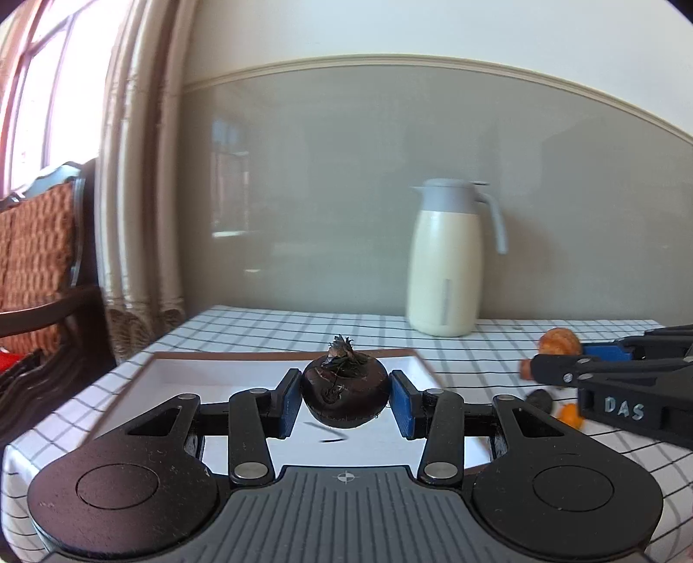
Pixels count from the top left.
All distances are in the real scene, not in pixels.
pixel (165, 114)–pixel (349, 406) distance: 73.9 cm
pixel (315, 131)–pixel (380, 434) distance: 59.3 cm
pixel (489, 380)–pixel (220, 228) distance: 62.7 cm
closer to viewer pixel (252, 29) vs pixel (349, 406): pixel (349, 406)
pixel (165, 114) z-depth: 54.9 cm
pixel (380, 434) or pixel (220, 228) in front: pixel (380, 434)
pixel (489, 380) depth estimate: 40.7 cm
